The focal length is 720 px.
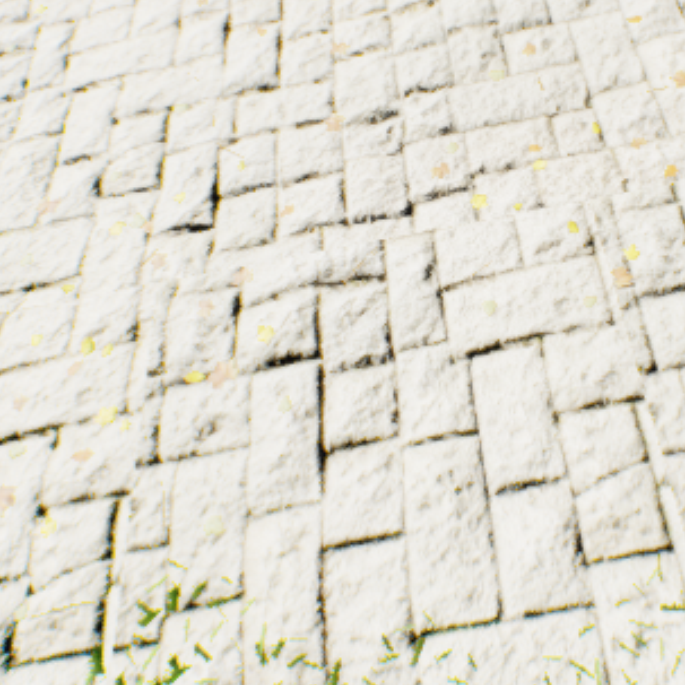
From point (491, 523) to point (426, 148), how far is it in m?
2.18

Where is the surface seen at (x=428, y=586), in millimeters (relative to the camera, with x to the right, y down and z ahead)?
(398, 1011, 3340)

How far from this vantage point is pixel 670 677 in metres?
2.93

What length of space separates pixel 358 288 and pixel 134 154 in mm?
1926

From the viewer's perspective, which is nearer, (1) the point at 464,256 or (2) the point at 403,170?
(1) the point at 464,256

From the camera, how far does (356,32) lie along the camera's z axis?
15.9 ft

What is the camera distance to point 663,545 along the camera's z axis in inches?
122

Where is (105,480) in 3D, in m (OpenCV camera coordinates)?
(-1.11, 0.62, 4.00)

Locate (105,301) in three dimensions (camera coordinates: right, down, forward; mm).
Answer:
(-1311, -278, 4461)

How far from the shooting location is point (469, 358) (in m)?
3.67

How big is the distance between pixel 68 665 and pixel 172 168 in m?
2.68

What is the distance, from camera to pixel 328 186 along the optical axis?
14.3ft

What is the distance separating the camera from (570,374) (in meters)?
3.48

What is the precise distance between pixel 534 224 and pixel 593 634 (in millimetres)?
1966

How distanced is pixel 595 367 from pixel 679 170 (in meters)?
1.27

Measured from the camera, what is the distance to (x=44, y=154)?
5.12 m

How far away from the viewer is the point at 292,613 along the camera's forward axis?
11.4 feet

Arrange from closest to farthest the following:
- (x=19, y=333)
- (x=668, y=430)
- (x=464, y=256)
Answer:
(x=668, y=430), (x=464, y=256), (x=19, y=333)

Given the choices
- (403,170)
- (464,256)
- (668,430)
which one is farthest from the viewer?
(403,170)

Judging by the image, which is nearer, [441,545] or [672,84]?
[441,545]

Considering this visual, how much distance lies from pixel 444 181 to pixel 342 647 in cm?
237

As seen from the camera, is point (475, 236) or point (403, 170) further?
point (403, 170)

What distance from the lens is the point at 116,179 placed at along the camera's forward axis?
190 inches
